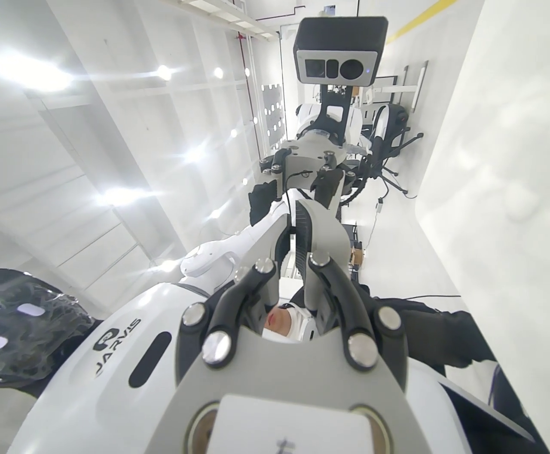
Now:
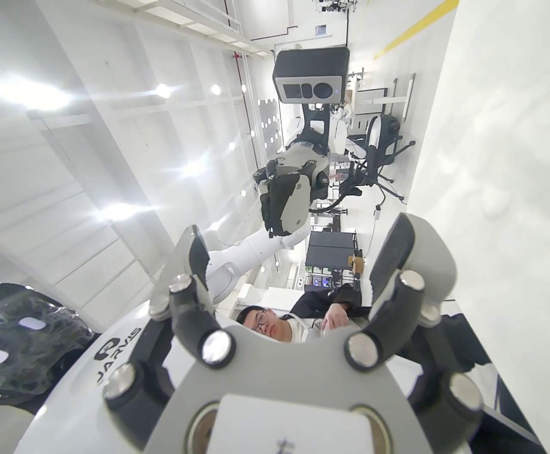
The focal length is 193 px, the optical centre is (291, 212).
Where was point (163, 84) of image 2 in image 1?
[163, 66]
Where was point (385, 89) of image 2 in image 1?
[394, 77]
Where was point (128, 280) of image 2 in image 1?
[130, 264]
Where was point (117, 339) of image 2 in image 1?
[117, 330]
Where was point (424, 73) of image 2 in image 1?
[438, 61]
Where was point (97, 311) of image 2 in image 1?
[100, 294]
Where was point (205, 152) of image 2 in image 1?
[207, 138]
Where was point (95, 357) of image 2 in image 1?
[94, 348]
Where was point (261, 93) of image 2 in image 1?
[265, 78]
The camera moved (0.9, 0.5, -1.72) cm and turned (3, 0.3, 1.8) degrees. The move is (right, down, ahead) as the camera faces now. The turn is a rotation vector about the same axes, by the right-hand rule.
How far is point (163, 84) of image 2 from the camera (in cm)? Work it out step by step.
Same point in image 1: (163, 66)
Lens distortion: small
Corrected for the turn = (163, 66) rotated by (-3, -0.3, -1.8) degrees = (162, 85)
Disparity in x = 162 - 163 = -1 px, too small to triangulate
Estimated depth ≈ 375.5 cm
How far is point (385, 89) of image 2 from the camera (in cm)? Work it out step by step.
Same point in image 1: (394, 77)
Lens distortion: small
Corrected for the turn = (394, 77) rotated by (-3, -0.3, -1.8) degrees = (385, 89)
Disparity in x = 385 - 385 = 0 px, too small to triangulate
Estimated depth ≈ 310.1 cm
